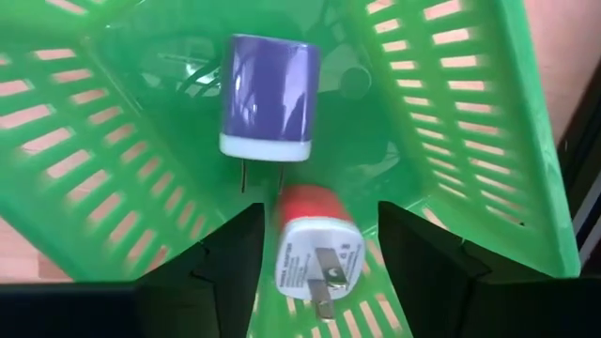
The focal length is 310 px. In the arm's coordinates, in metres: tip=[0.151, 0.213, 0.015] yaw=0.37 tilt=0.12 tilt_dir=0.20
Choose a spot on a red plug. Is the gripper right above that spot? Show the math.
Red plug: at (315, 249)
Going straight down, the gripper lands at: (328, 218)
Error right in the image ≈ -0.006 m
Error up in the image ≈ -0.005 m
Image right, in the arm's axes = (cos(yaw), sin(yaw)) = (cos(0.37), sin(0.37)) = (0.932, 0.362)
Image up, in the arm's axes = (-sin(yaw), cos(yaw)) = (-0.362, 0.932)
Move = error right × image right + error up × image up = -0.006 × (0.932, 0.362) + (-0.005) × (-0.362, 0.932) = (-0.004, -0.007) m
Goal = tip + move = (0.151, 0.213) + (-0.004, -0.007) = (0.147, 0.206) m
Length of the move = √((-0.004)² + (-0.007)²) = 0.008 m
Lined up (within 0.02 m)? 0.008 < 0.02, so yes
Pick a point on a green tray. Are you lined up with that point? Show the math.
Green tray: at (451, 112)
Going straight down, the gripper lands at: (328, 218)
Error right in the image ≈ 0.039 m
Error up in the image ≈ 0.037 m
Image right, in the arm's axes = (cos(yaw), sin(yaw)) = (cos(0.37), sin(0.37)) = (0.932, 0.362)
Image up, in the arm's axes = (-sin(yaw), cos(yaw)) = (-0.362, 0.932)
Move = error right × image right + error up × image up = 0.039 × (0.932, 0.362) + 0.037 × (-0.362, 0.932) = (0.023, 0.049) m
Goal = tip + move = (0.151, 0.213) + (0.023, 0.049) = (0.174, 0.262) m
Length of the move = √(0.023² + 0.049²) = 0.054 m
Lined up (within 0.02 m)? 0.054 ≥ 0.02, so no
